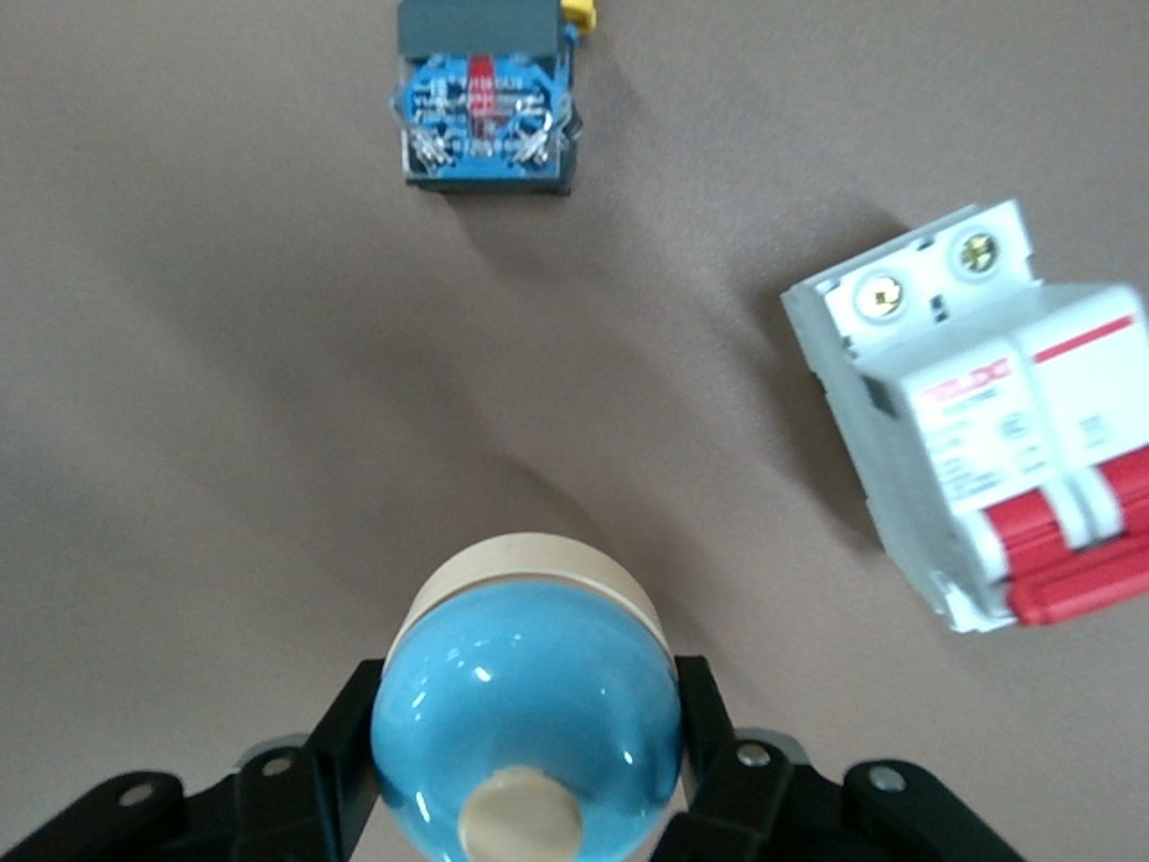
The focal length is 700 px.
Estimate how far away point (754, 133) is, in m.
0.159
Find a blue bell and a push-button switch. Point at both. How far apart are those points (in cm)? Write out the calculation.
Blue bell: at (521, 717), depth ≈ 11.5 cm
Push-button switch: at (489, 110), depth ≈ 13.8 cm
Offset across the image ≈ 11.2 cm
Depth offset = 13.8 - 11.5 = 2.3 cm
Distance = sqrt(offset across the image^2 + depth offset^2) = sqrt(11.2^2 + 2.3^2) = 11.4 cm
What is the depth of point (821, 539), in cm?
17.7
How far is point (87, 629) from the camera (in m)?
0.202
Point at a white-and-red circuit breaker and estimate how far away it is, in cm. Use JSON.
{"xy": [979, 421], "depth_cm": 10.6}
